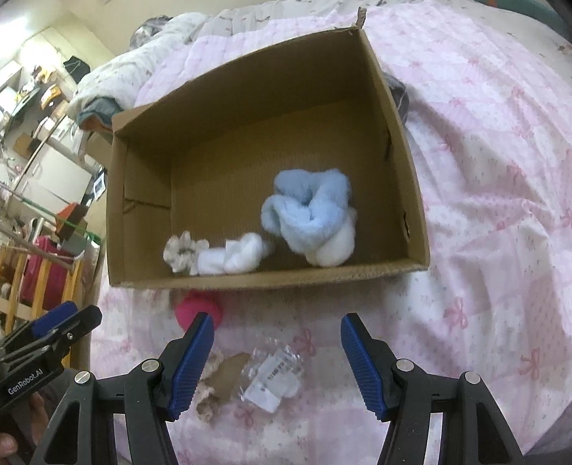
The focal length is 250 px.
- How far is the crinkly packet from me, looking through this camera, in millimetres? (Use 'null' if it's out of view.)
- Around 177 mm.
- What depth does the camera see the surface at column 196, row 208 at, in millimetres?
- Around 290 mm.
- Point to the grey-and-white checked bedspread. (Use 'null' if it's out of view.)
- null
